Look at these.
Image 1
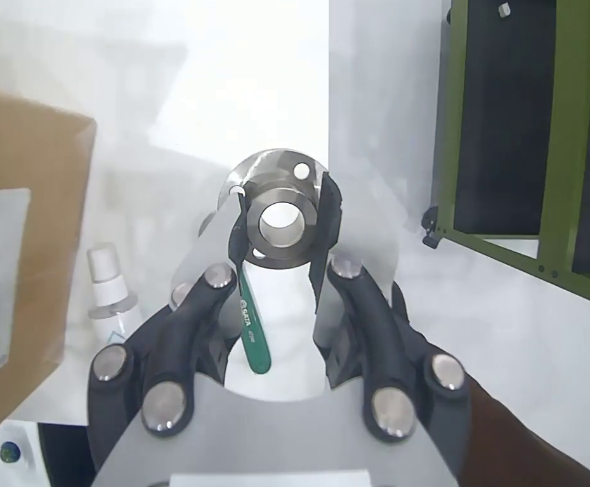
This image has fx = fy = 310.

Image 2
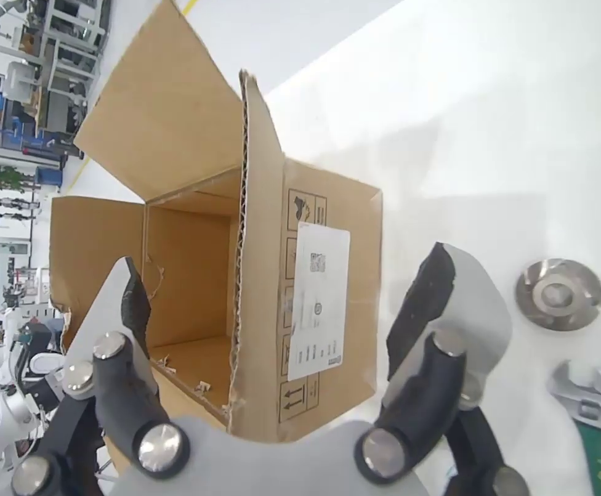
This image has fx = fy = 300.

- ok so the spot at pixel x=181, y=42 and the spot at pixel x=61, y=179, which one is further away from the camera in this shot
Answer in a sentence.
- I think the spot at pixel x=61, y=179.
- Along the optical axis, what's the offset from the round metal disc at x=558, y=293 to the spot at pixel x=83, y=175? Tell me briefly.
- Around 162.1 inches deeper.
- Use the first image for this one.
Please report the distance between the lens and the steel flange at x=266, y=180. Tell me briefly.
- Around 5.0 inches.
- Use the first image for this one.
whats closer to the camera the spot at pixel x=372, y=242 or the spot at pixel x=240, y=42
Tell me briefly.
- The spot at pixel x=372, y=242, it seems.
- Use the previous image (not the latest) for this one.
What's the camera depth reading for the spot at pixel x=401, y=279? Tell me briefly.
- Approximately 37.8 inches.
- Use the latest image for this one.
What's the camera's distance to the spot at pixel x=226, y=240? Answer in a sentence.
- The camera is 20.9 inches from the spot at pixel x=226, y=240.
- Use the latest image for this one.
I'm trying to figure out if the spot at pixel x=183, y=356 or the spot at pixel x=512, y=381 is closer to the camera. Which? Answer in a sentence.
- The nearer one is the spot at pixel x=512, y=381.
